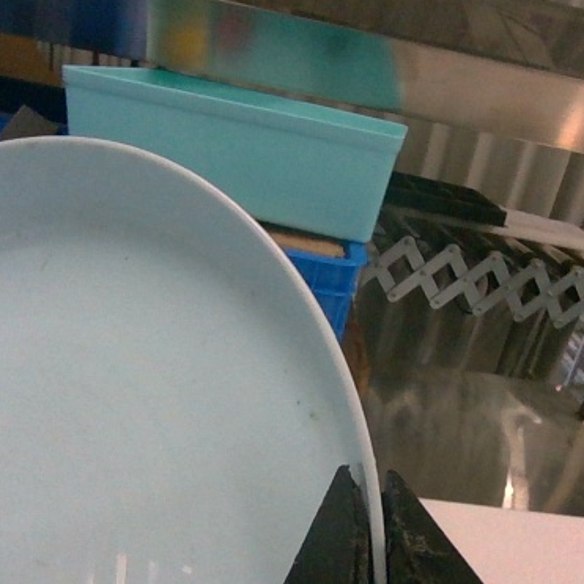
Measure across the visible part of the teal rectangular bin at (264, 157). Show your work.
Physical size ≈ 30.3 cm
Edge pixels: (68, 112), (386, 185)
Size in the image = √((386 − 68)² + (185 − 112)²) = 326 px
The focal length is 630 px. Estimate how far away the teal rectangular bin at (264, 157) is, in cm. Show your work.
Distance = focal length × physical size ÷ size in the image = 630 × 30.3 ÷ 326 = 58.6 cm
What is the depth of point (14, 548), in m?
0.128
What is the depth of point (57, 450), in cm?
13.3
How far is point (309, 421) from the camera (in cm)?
10.7
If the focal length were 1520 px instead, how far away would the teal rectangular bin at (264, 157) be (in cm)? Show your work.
Distance = focal length × physical size ÷ size in the image = 1520 × 30.3 ÷ 326 = 141.3 cm
